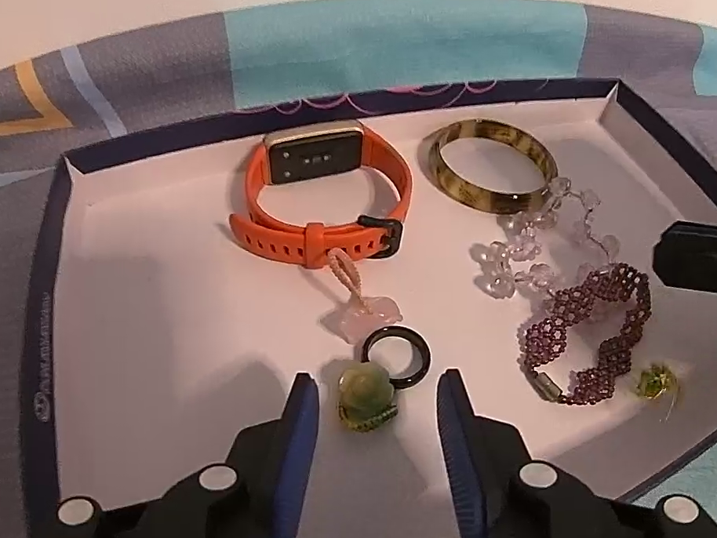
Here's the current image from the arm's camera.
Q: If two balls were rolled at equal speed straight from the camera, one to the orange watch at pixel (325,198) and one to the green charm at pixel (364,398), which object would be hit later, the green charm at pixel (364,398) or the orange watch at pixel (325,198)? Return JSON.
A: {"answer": "the orange watch"}
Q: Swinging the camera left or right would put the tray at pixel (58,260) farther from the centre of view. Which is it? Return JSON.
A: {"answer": "right"}
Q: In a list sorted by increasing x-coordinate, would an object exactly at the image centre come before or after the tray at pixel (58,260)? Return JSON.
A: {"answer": "after"}
